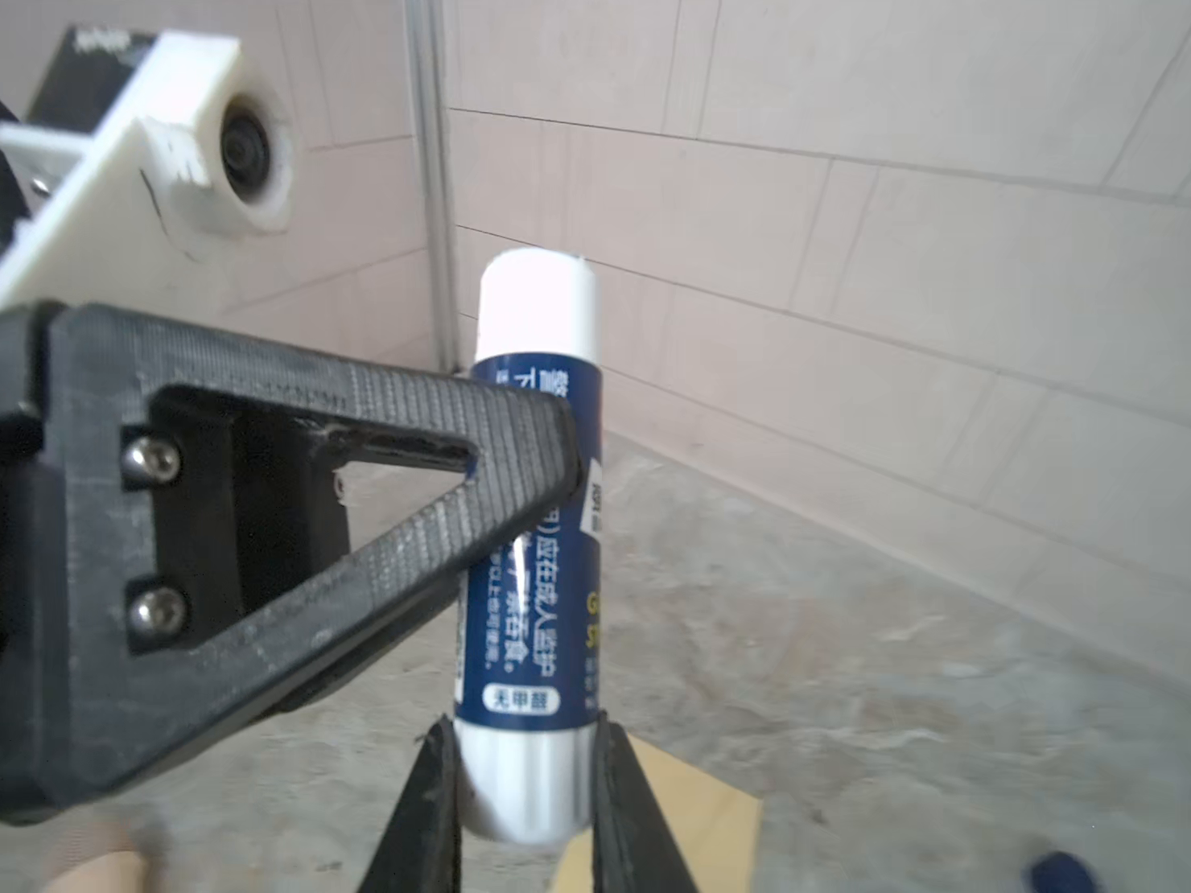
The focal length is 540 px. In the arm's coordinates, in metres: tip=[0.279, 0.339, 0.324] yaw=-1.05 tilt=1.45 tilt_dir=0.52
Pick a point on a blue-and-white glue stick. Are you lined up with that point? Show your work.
Blue-and-white glue stick: pixel (527, 676)
Where the gripper would land if lowered straight down: (522, 758)
Offset right in the picture ≈ 0.001 m
Offset up in the picture ≈ 0.002 m
Picture right, in the arm's axes = (cos(yaw), sin(yaw)) = (cos(-1.05), sin(-1.05)) = (0.498, -0.867)
Picture up, in the arm's axes = (-sin(yaw), cos(yaw)) = (0.867, 0.498)
Move = offset right * picture right + offset up * picture up = 0.001 * (0.498, -0.867) + 0.002 * (0.867, 0.498) = (0.002, 0.000) m
Target = tip + move = (0.279, 0.339) + (0.002, 0.000) = (0.281, 0.339) m
Distance to move = sqrt(0.002^2 + 0.000^2) = 0.002 m
Lined up (within 0.02 m)? 0.002 < 0.02, so yes
